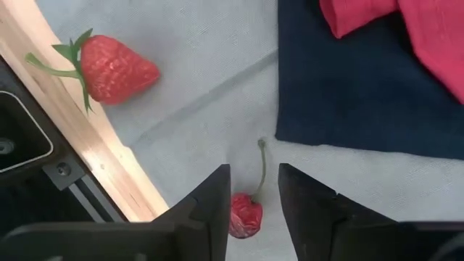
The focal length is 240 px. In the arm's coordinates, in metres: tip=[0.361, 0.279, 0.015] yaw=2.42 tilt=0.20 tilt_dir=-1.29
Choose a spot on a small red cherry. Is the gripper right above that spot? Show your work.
Small red cherry: at (245, 214)
Spot straight below the gripper: (258, 158)
Offset right in the image ≈ -0.003 m
Offset up in the image ≈ -0.020 m
Image right, in the arm's axes = (cos(yaw), sin(yaw)) = (cos(2.42), sin(2.42)) = (-0.751, 0.661)
Image up, in the arm's axes = (-sin(yaw), cos(yaw)) = (-0.661, -0.751)
Move = offset right × image right + offset up × image up = -0.003 × (-0.751, 0.661) + (-0.020) × (-0.661, -0.751) = (0.015, 0.013) m
Goal = tip + move = (0.361, 0.279) + (0.015, 0.013) = (0.376, 0.292) m
Distance to move = √(0.015² + 0.013²) = 0.01985 m
Lined up (within 0.02 m)? 0.01985 < 0.02, so yes
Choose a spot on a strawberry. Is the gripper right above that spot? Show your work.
Strawberry: at (109, 68)
Spot straight below the gripper: (258, 158)
Offset right in the image ≈ -0.066 m
Offset up in the image ≈ 0.047 m
Image right, in the arm's axes = (cos(yaw), sin(yaw)) = (cos(2.42), sin(2.42)) = (-0.751, 0.661)
Image up, in the arm's axes = (-sin(yaw), cos(yaw)) = (-0.661, -0.751)
Move = offset right × image right + offset up × image up = -0.066 × (-0.751, 0.661) + 0.047 × (-0.661, -0.751) = (0.018, -0.079) m
Goal = tip + move = (0.361, 0.279) + (0.018, -0.079) = (0.379, 0.200) m
Distance to move = √(0.018² + (-0.079)²) = 0.081 m
Lined up (within 0.02 m)? 0.081 ≥ 0.02, so no
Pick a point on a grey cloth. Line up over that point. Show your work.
Grey cloth: at (203, 109)
Spot straight below the gripper: (258, 158)
Offset right in the image ≈ -0.030 m
Offset up in the image ≈ 0.027 m
Image right, in the arm's axes = (cos(yaw), sin(yaw)) = (cos(2.42), sin(2.42)) = (-0.751, 0.661)
Image up, in the arm's axes = (-sin(yaw), cos(yaw)) = (-0.661, -0.751)
Move = offset right × image right + offset up × image up = -0.030 × (-0.751, 0.661) + 0.027 × (-0.661, -0.751) = (0.005, -0.040) m
Goal = tip + move = (0.361, 0.279) + (0.005, -0.040) = (0.366, 0.239) m
Distance to move = √(0.005² + (-0.040)²) = 0.040 m
Lined up before moving (within 0.02 m)? 0.040 ≥ 0.02, so no
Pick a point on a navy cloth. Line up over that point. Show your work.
Navy cloth: at (356, 94)
Spot straight below the gripper: (258, 158)
Offset right in the image ≈ 0.045 m
Offset up in the image ≈ 0.035 m
Image right, in the arm's axes = (cos(yaw), sin(yaw)) = (cos(2.42), sin(2.42)) = (-0.751, 0.661)
Image up, in the arm's axes = (-sin(yaw), cos(yaw)) = (-0.661, -0.751)
Move = offset right × image right + offset up × image up = 0.045 × (-0.751, 0.661) + 0.035 × (-0.661, -0.751) = (-0.057, 0.003) m
Goal = tip + move = (0.361, 0.279) + (-0.057, 0.003) = (0.304, 0.282) m
Distance to move = √((-0.057)² + 0.003²) = 0.057 m
Lined up before moving (within 0.02 m)? 0.057 ≥ 0.02, so no
